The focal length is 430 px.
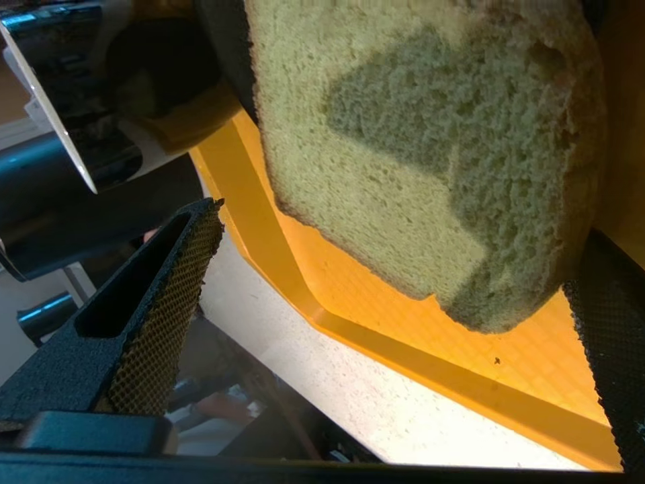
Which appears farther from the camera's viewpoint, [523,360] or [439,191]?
[523,360]

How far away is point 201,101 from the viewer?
23.8cm

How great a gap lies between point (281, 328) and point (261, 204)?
6.45 inches

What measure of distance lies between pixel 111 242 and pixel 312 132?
1.203 ft

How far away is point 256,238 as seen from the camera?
324 mm

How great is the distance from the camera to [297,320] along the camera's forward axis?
384 millimetres

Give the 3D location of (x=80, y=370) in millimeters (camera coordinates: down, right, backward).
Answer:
(20, -38, -70)

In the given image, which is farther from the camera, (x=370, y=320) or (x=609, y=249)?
(x=370, y=320)

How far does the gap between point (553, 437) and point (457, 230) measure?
0.100 m

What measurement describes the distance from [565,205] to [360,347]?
19.3 cm

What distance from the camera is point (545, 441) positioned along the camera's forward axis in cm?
15.9

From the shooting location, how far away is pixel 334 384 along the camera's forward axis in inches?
15.35

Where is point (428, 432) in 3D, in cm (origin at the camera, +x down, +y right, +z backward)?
(12.2, 6.8, -27.5)

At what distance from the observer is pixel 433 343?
0.216 meters

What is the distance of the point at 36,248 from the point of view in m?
0.405

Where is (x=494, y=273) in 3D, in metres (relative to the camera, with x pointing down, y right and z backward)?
(0.008, 0.045, -0.111)

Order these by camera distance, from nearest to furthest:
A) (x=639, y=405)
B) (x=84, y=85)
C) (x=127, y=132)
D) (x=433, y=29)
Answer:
1. (x=639, y=405)
2. (x=433, y=29)
3. (x=84, y=85)
4. (x=127, y=132)

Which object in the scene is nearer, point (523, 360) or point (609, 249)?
point (609, 249)

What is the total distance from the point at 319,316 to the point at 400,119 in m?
0.217

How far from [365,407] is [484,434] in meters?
0.140

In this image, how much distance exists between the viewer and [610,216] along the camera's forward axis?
0.112 meters

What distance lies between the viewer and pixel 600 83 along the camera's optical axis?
0.081 m

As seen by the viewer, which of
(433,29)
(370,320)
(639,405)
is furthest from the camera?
(370,320)
